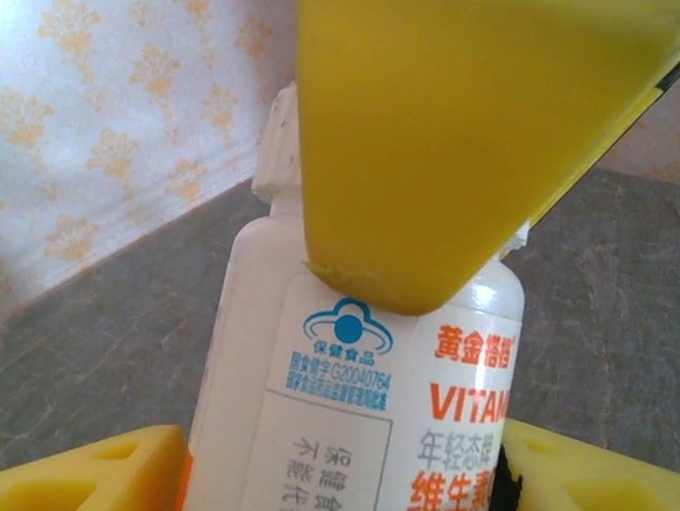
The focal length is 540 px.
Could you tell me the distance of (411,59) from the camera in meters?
0.045

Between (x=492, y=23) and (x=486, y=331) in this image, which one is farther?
(x=486, y=331)

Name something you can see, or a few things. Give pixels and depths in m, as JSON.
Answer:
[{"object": "white pill bottle", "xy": [357, 398], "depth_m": 0.062}]

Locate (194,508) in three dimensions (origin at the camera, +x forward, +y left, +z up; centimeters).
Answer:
(6.8, 1.9, -3.3)

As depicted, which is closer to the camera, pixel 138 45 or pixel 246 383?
pixel 246 383

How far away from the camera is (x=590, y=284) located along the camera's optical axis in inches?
17.99

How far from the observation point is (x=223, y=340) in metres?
0.070

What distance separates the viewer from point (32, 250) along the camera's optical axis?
0.495 m

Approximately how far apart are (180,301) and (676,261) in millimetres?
439

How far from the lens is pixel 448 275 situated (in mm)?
56

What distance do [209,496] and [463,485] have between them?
32mm

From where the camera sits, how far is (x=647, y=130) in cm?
62.5

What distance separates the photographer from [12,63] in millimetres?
436

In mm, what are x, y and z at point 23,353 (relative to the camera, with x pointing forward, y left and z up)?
(444, 268, -83)

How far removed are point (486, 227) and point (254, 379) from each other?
0.109 feet

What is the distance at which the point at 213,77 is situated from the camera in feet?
1.969

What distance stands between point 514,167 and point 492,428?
39 mm

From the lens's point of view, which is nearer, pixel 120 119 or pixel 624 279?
pixel 624 279
